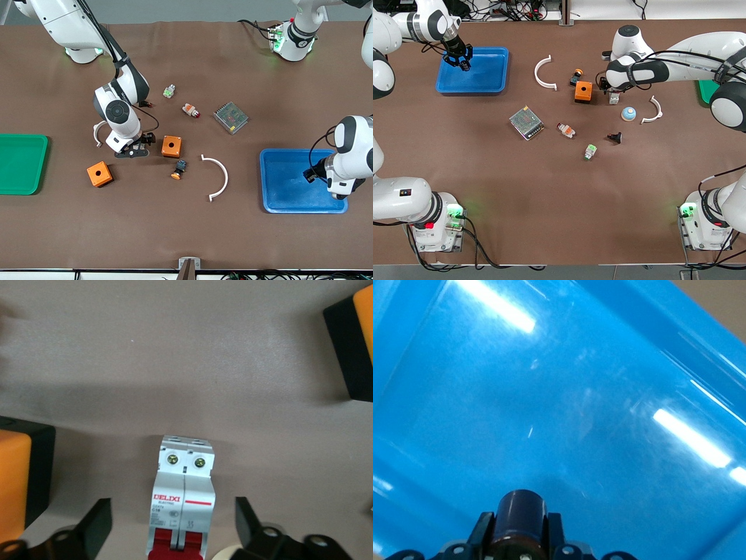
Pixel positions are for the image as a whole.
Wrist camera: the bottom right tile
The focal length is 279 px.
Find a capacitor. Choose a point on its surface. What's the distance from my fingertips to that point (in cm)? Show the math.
Where the fingertips would meet: at (519, 539), depth ≈ 16.4 cm
Capacitor: at (517, 535), depth ≈ 12.3 cm
Forward = object depth - fingertip depth = 12.3 - 16.4 = -4.1 cm
Right of the fingertips ≈ 0.2 cm
Down from the fingertips ≈ -1.7 cm
Total distance = √(forward² + right² + down²) = √((-4.1)² + 0.2² + (-1.7)²) = 4.4 cm
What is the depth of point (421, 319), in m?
0.188
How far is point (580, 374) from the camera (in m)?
0.195
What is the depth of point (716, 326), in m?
0.153
